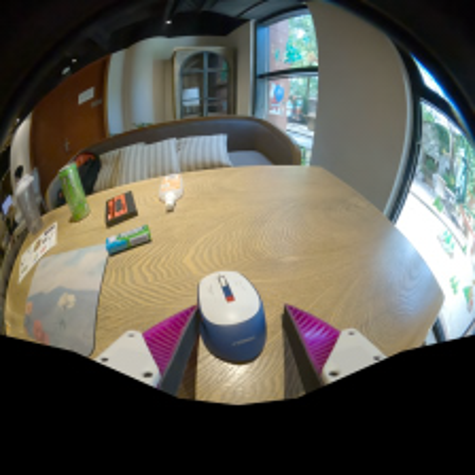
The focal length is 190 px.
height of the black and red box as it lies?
about 16mm
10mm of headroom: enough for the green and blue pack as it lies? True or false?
false
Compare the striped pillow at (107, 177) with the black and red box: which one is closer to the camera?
the black and red box
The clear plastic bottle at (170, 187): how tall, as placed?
about 27mm
